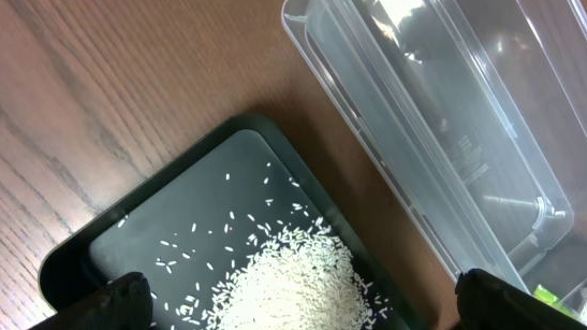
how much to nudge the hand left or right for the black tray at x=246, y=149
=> The left-right offset of the black tray with respect to the end effector is 4 centimeters to the left.
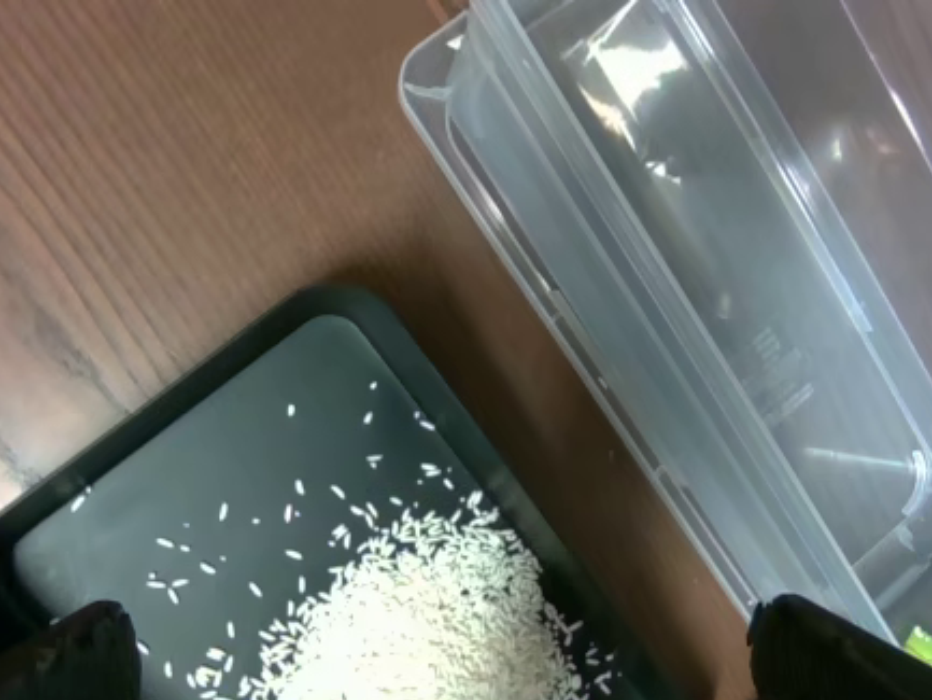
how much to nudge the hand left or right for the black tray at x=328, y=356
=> The left-right offset of the black tray with respect to the end effector is 4 centimeters to the left.
